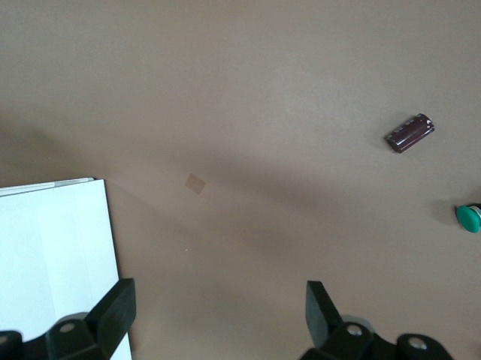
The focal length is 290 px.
Suppose the gripper grabbed at its current spot and missed the dark cylinder at x=409, y=133; from the camera's view, was the miss to the right or left of the dark cylinder at x=409, y=133?

Left.

If this photo were flipped upside down, would the green-capped button at x=470, y=218 appear below the dark cylinder at x=409, y=133?

No.

